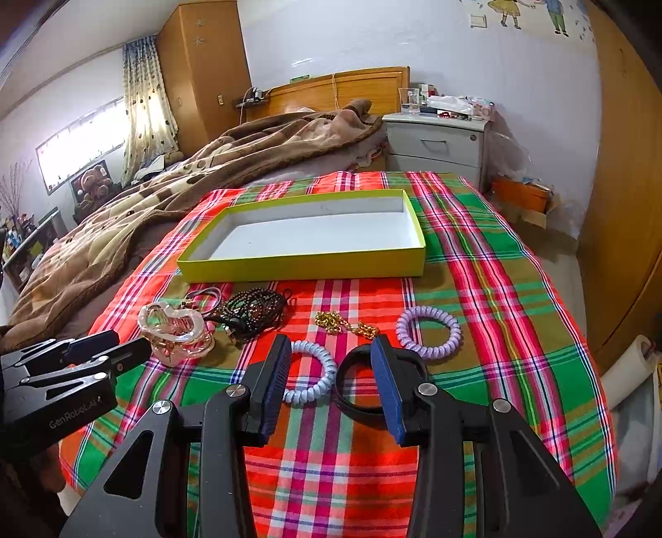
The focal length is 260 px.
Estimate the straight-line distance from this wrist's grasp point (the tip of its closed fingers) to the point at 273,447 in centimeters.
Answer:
8.2

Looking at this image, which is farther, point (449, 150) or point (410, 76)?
point (410, 76)

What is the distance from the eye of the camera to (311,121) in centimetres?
107.9

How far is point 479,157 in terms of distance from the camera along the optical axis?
721mm

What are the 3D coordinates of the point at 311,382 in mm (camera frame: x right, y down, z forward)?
(-12, 75, 172)

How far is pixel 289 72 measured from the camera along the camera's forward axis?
144.6 centimetres

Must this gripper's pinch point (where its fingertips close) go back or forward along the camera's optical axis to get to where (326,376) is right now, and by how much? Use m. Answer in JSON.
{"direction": "forward", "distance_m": 0.037}

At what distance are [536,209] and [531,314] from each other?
1.040 m

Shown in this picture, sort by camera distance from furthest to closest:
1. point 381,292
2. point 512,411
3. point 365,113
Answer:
point 365,113, point 381,292, point 512,411

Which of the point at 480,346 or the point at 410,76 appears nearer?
the point at 480,346

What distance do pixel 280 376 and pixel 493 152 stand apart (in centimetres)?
122.3

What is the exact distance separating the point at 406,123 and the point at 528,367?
3.088ft

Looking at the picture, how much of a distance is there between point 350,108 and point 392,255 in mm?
977

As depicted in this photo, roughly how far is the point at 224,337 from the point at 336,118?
100.3 centimetres

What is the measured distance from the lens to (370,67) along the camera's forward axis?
3.687 feet

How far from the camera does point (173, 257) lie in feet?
1.143

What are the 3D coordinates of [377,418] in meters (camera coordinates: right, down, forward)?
(0.031, 0.090, 0.144)

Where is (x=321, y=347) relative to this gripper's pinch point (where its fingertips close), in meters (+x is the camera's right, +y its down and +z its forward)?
(-0.007, 0.015, 0.055)

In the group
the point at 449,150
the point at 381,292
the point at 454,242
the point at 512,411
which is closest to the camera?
the point at 512,411

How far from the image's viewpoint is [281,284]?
26.0 centimetres

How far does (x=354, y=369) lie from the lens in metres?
0.176

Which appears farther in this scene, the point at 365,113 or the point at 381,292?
the point at 365,113

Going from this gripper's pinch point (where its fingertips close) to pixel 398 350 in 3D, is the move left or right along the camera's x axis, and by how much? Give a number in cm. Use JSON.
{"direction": "right", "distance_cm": 4.8}

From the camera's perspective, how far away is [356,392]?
16.3 centimetres

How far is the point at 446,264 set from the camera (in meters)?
0.249

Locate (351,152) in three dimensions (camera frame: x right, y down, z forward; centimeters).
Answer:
(8.1, -44.8, 82.9)

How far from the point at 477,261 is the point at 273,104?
6.521 feet
